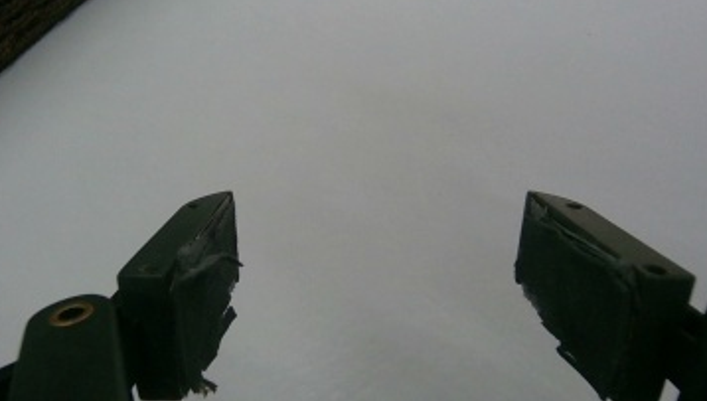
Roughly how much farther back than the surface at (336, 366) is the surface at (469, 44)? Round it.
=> 3 inches
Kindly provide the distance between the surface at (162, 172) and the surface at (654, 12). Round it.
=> 11 inches
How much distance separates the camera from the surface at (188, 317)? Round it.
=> 3 inches
